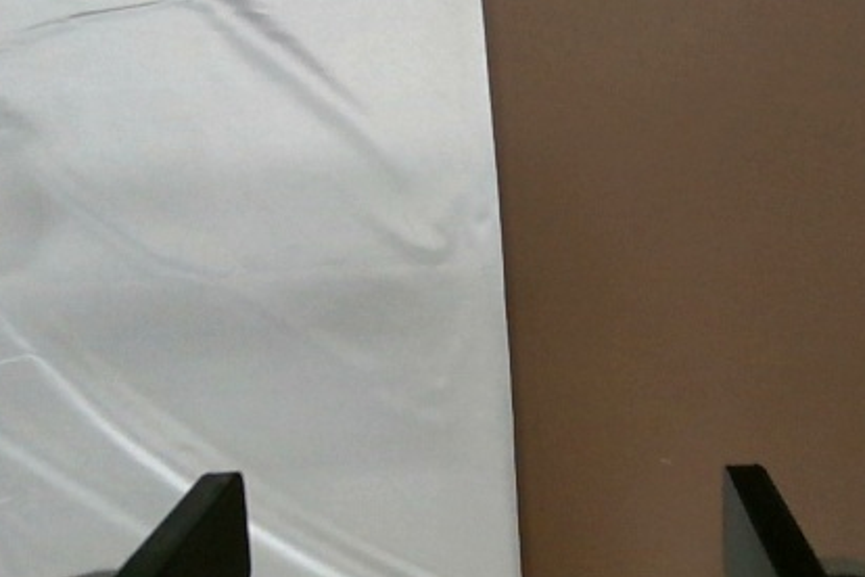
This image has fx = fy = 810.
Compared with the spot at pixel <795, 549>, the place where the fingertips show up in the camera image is higher.
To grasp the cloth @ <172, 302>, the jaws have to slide left.
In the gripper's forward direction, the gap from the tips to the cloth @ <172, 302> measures 373 mm.
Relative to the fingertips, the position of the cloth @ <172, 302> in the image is higher.
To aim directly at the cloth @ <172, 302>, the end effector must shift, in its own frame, down.
